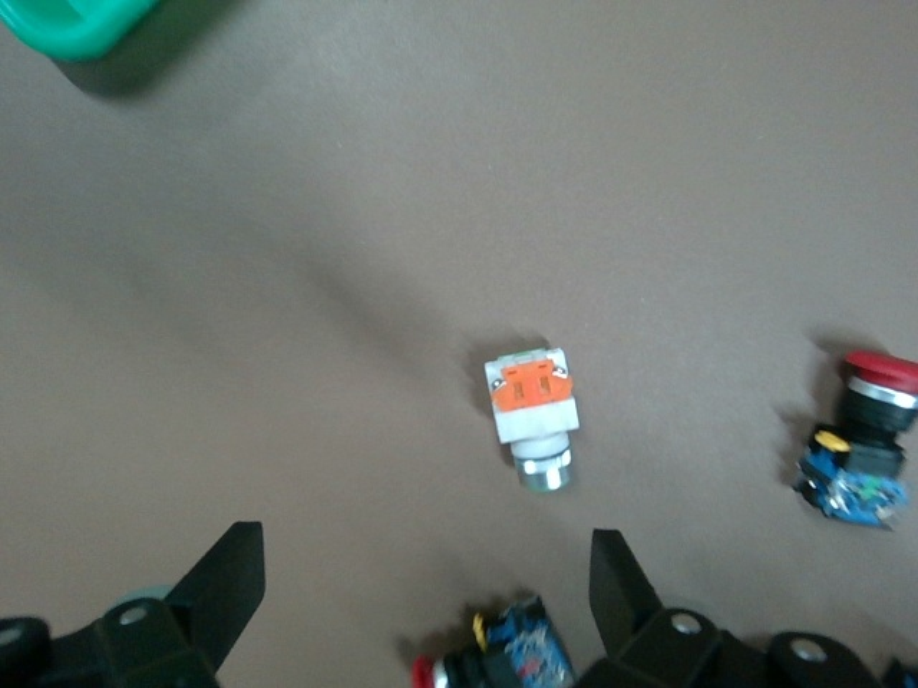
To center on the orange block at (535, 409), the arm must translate right.
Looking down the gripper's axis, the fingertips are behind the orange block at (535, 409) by 0.086 m.
